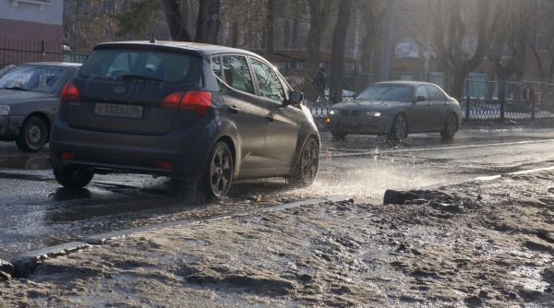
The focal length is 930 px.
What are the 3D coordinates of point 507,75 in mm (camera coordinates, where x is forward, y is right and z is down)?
(54375, 13473, -4617)

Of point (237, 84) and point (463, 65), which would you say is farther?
point (463, 65)

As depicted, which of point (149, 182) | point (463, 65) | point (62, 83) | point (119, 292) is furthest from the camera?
point (463, 65)

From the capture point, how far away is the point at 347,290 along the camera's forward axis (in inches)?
219

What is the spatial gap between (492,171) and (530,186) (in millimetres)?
2648

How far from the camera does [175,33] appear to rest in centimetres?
2755

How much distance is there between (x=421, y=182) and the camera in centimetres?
1249

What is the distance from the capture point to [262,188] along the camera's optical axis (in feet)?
35.8

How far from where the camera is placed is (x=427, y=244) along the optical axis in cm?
721

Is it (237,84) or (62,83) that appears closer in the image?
(237,84)

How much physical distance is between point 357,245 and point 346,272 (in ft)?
2.96

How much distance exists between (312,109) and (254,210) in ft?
67.0

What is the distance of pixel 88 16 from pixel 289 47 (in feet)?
48.8

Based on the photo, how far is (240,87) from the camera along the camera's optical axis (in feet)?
32.2

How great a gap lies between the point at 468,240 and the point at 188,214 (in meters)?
2.44

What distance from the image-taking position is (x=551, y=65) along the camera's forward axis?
63594mm

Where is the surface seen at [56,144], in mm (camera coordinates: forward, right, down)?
(9102, -2156, -95)

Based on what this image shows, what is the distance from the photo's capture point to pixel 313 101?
28484mm

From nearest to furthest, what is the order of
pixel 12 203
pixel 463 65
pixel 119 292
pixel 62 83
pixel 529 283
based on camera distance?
1. pixel 119 292
2. pixel 529 283
3. pixel 12 203
4. pixel 62 83
5. pixel 463 65

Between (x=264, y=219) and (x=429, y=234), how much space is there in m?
1.38

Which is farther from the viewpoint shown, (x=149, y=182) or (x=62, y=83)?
(x=62, y=83)

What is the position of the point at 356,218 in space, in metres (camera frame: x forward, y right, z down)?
(8.13, 0.70, 0.56)

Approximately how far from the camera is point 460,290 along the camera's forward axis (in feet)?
19.1
